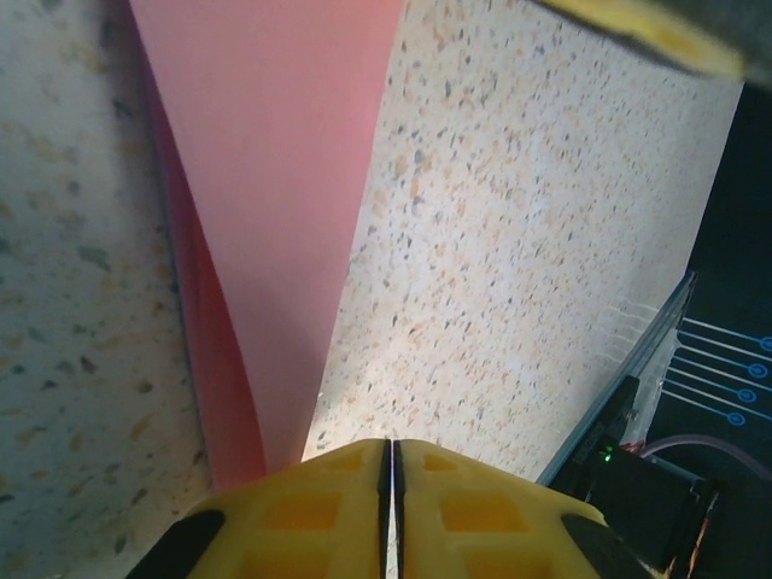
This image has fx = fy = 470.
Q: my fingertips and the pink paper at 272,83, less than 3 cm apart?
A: No
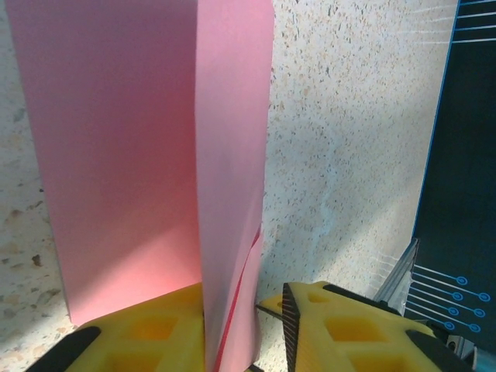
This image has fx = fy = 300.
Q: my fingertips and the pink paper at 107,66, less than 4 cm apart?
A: No
